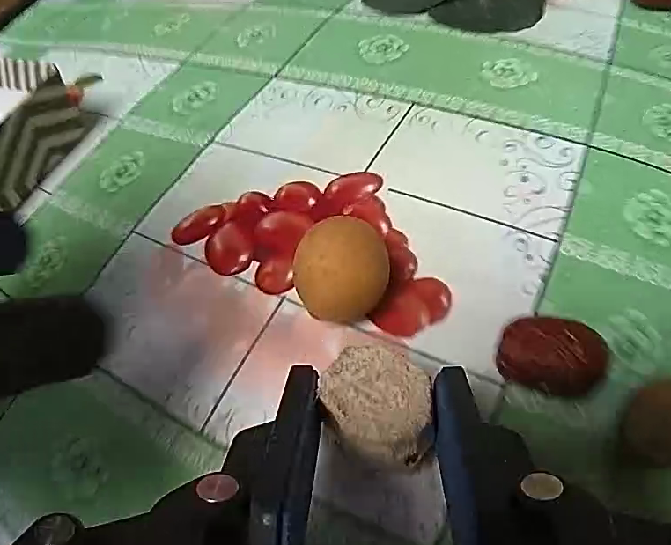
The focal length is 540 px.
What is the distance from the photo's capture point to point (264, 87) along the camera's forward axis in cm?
22.6

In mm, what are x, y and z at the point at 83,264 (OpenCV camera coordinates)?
(-93, -2, 185)

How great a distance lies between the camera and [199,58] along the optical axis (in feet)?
0.83

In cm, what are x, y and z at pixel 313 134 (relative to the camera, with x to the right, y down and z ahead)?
(-0.9, -5.2, 20.1)

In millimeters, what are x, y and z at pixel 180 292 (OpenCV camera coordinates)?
(-49, 7, 168)

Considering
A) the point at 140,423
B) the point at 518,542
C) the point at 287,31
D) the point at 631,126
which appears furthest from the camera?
the point at 287,31

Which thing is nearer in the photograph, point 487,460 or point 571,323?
point 487,460

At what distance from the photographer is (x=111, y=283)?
0.579 feet

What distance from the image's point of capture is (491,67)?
209 mm

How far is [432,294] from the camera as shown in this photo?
0.499ft

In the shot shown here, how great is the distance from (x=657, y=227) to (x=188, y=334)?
150 millimetres

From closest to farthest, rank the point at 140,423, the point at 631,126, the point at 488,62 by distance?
the point at 140,423
the point at 631,126
the point at 488,62

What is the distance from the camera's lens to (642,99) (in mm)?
185

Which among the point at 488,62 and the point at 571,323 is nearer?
the point at 571,323

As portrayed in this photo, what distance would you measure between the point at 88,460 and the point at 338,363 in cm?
8.4

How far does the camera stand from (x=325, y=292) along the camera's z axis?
5.45 inches

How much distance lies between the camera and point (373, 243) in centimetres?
13.9

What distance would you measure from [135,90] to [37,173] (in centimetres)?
6.7

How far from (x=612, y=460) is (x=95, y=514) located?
0.14 metres

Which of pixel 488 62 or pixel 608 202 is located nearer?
pixel 608 202

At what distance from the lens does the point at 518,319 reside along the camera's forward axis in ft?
0.42

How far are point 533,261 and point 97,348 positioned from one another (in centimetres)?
11.9

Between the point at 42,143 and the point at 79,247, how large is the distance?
0.06 metres
